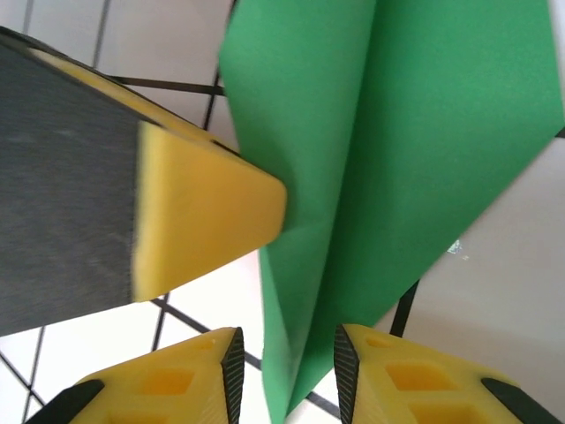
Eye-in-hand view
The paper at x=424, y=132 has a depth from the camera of 0.106 m.
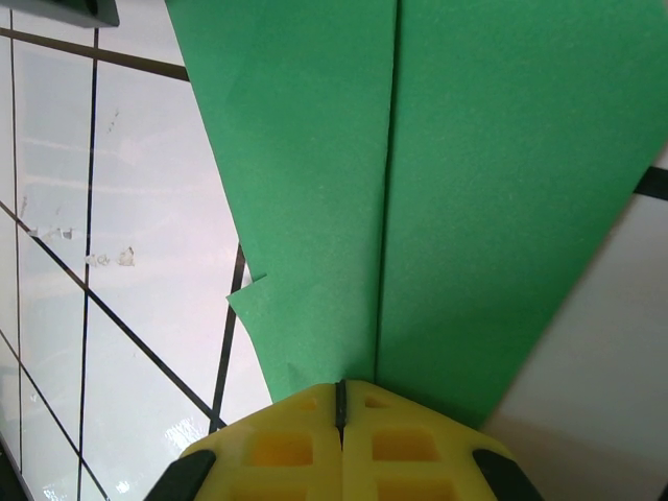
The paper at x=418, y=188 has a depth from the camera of 0.077 m.
